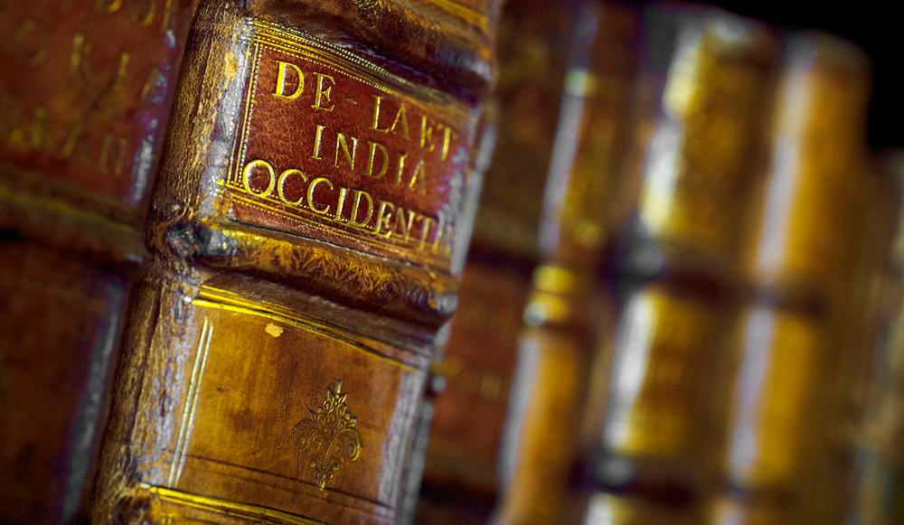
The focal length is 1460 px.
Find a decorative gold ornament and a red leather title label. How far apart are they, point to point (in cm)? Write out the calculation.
Decorative gold ornament: at (328, 436), depth ≈ 29.8 cm
Red leather title label: at (346, 151), depth ≈ 30.1 cm
Gap across the image ≈ 5.9 cm
Depth gap = 30.1 - 29.8 = 0.3 cm
Distance = √(gap across the image² + depth gap²) = √(5.9² + 0.3²) = 5.9 cm
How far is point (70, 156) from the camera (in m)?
0.318
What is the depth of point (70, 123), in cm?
31.8
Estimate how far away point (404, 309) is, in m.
0.302
